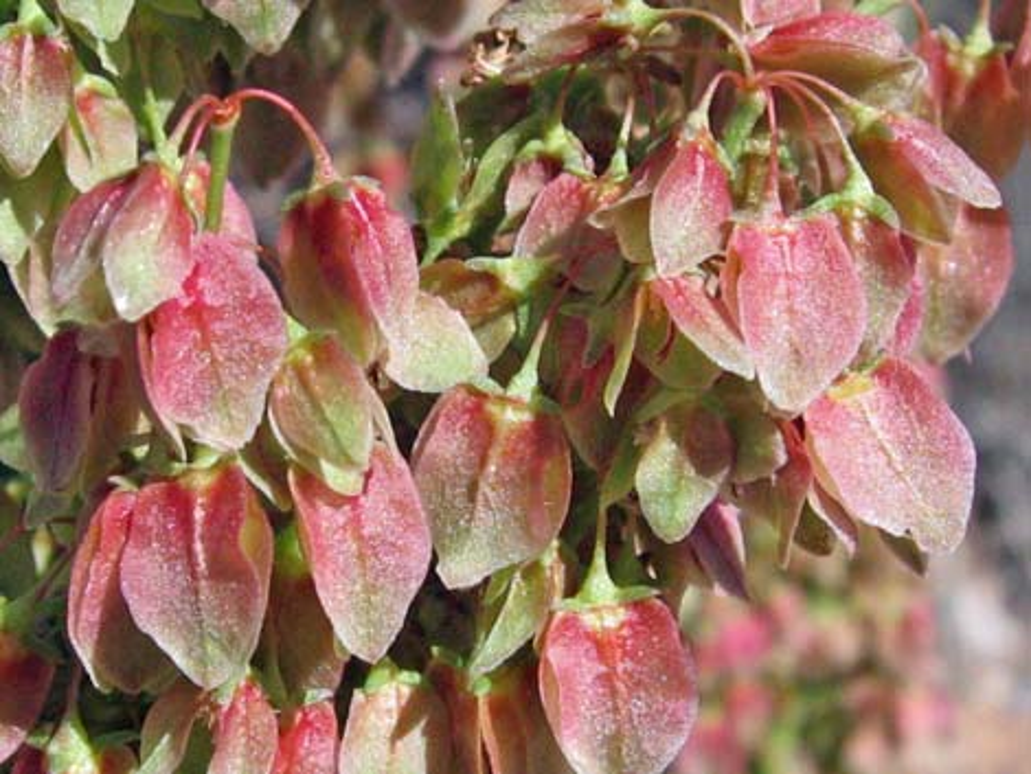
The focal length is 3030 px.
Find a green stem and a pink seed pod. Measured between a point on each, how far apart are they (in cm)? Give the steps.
Green stem: pixel (218, 169), depth ~ 19.7 cm
Pink seed pod: pixel (200, 571), depth ~ 19.2 cm
Difference in the image plane ~ 2.6 cm
Depth difference = 19.7 - 19.2 = 0.5 cm
Straight-line distance = sqrt(difference in the image plane**2 + depth difference**2) = sqrt(2.6**2 + 0.5**2) = 2.6 cm
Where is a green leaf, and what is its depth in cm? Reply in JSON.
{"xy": [437, 161], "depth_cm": 21.3}
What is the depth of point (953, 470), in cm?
19.9
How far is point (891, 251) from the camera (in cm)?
19.8
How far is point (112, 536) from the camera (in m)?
0.196
